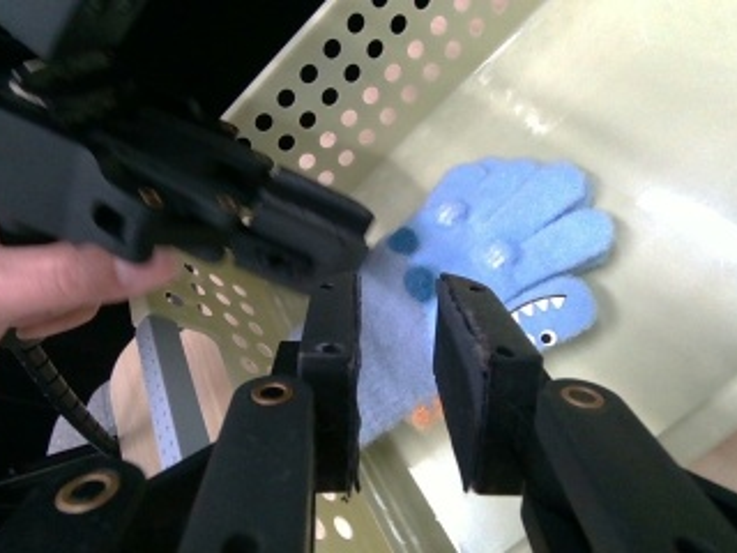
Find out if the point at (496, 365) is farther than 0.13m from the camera No
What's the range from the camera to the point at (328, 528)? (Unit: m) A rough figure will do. 0.17m
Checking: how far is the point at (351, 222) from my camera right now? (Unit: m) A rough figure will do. 0.18m
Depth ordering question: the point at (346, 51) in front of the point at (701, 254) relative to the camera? No
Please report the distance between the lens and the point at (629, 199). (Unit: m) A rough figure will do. 0.19m
